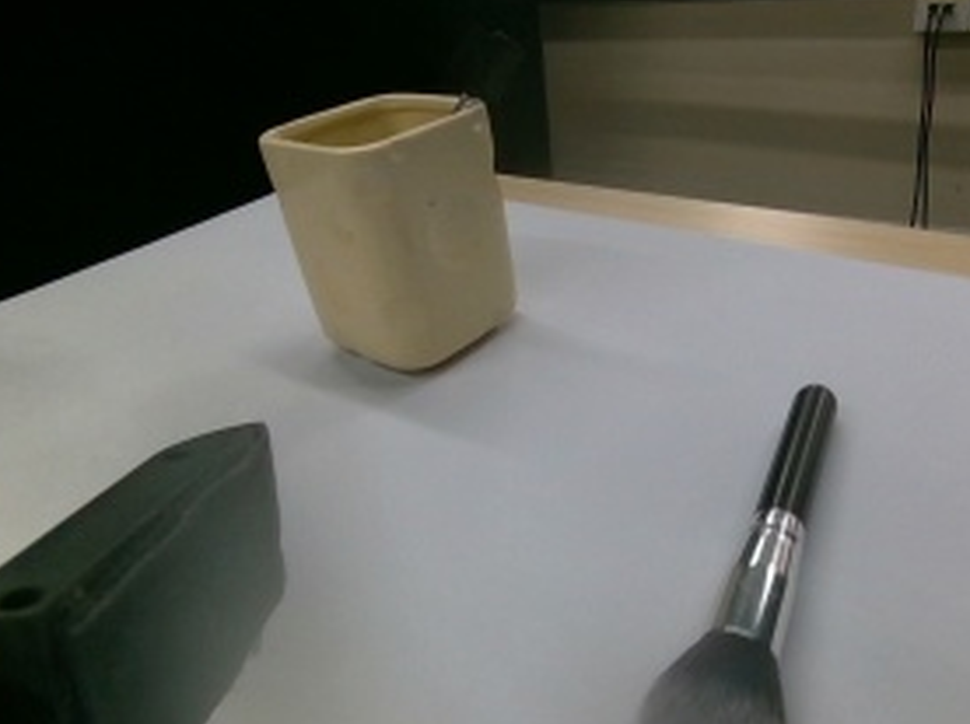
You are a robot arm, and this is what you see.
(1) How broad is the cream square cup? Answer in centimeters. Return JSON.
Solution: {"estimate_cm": 9.9}
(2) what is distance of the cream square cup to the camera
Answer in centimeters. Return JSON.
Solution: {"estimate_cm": 31.5}
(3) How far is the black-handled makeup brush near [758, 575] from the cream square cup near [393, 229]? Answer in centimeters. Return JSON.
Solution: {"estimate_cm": 20.2}
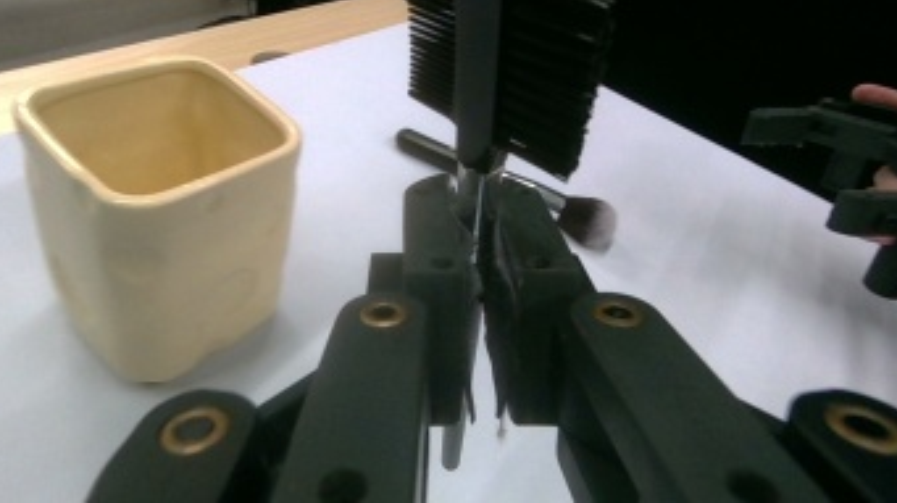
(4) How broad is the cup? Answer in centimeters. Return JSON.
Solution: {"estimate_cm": 9.6}
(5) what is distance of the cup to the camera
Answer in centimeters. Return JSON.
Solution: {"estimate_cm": 17.9}
